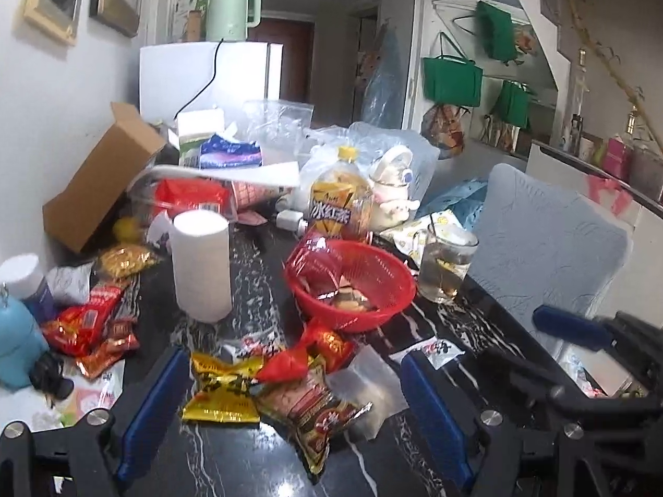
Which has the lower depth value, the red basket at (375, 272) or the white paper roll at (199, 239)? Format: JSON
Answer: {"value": "white paper roll"}
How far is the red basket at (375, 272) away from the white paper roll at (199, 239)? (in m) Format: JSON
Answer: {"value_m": 0.276}
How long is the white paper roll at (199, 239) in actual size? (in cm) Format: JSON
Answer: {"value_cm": 14.5}
